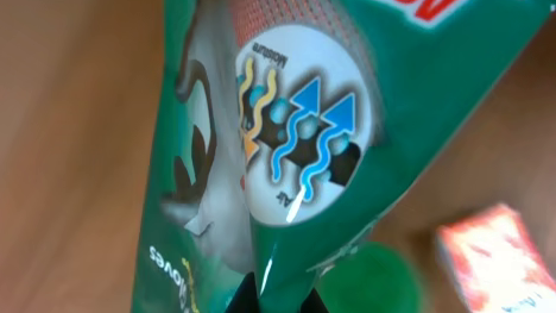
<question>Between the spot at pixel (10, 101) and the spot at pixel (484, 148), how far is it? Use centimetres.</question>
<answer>In the real scene, the spot at pixel (484, 148) and the spot at pixel (10, 101) are separated by 50.8 centimetres, point to point.</answer>
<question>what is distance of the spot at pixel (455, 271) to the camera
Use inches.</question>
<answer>The estimated depth of the spot at pixel (455, 271) from the camera is 10.9 inches.</answer>
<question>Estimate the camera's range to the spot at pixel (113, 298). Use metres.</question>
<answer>From the lens, the spot at pixel (113, 298) is about 0.360 metres away.</answer>
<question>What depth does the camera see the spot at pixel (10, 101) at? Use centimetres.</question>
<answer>The spot at pixel (10, 101) appears at a camera distance of 45.1 centimetres.</answer>
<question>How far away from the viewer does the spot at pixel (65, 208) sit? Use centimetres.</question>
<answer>The spot at pixel (65, 208) sits 40.2 centimetres from the camera.</answer>
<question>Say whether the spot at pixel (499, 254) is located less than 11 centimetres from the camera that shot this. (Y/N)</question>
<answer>N</answer>
